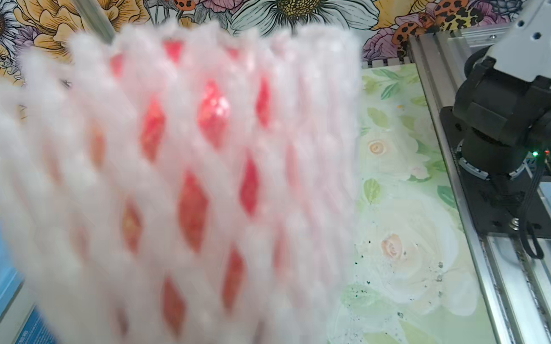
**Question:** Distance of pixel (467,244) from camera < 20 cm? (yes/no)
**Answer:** No

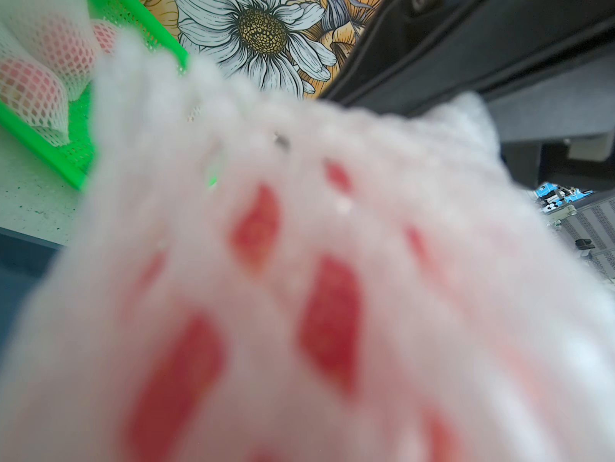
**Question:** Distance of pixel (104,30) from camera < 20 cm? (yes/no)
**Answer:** No

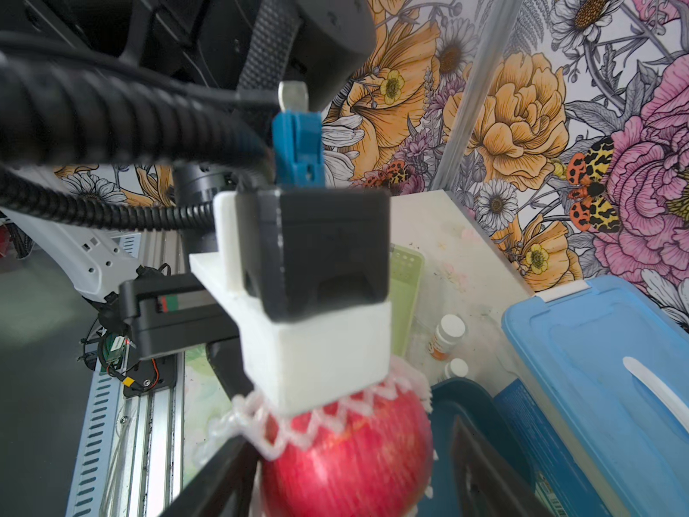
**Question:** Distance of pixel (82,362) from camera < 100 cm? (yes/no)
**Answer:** Yes

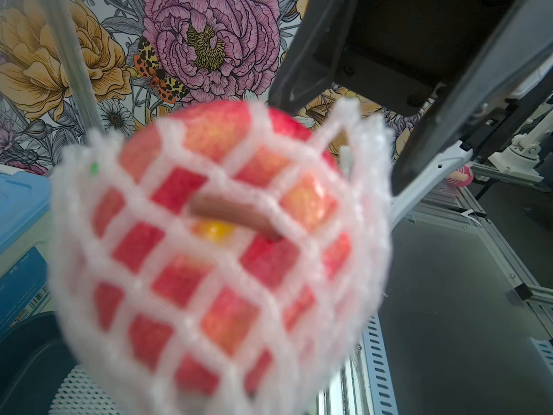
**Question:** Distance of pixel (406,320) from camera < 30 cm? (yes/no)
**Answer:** No

